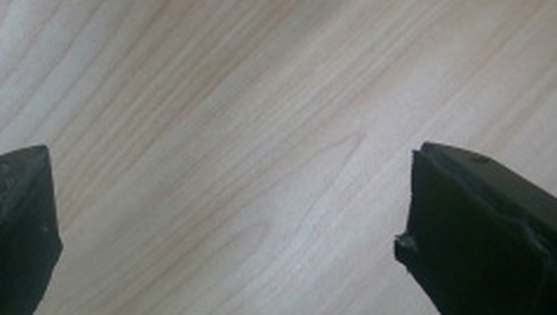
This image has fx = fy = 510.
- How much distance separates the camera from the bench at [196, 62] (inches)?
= 7.2
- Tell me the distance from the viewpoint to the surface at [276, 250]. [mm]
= 183
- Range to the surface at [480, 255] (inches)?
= 3.5
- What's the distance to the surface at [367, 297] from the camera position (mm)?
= 190
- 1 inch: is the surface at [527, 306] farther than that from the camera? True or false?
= true
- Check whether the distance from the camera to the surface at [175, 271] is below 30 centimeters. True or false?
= true
